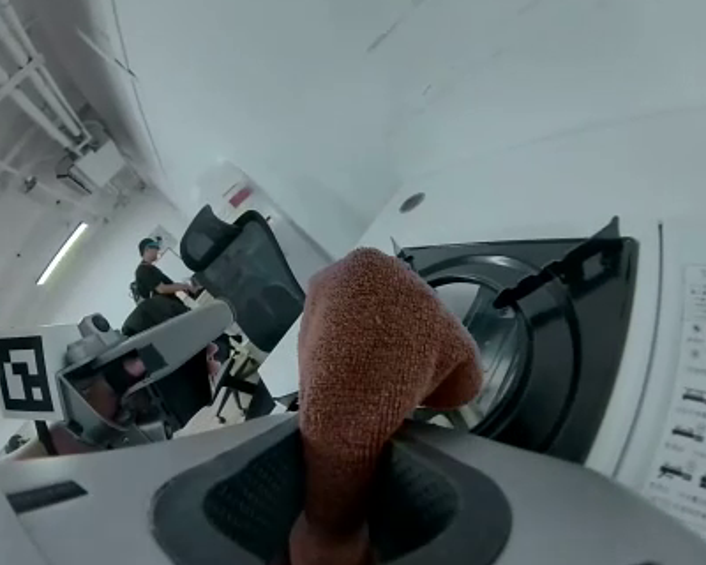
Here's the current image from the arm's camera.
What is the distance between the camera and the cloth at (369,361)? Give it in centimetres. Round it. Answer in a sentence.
I'd say 9 cm.
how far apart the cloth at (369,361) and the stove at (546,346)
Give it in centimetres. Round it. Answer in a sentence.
It's about 11 cm.
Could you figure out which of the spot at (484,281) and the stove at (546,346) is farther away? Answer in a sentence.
The more distant is the spot at (484,281).
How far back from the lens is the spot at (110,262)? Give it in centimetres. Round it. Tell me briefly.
354 cm from the camera.
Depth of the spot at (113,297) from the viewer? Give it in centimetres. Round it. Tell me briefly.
Somewhere near 354 cm.
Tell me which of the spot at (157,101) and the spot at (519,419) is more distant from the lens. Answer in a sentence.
My answer is the spot at (157,101).
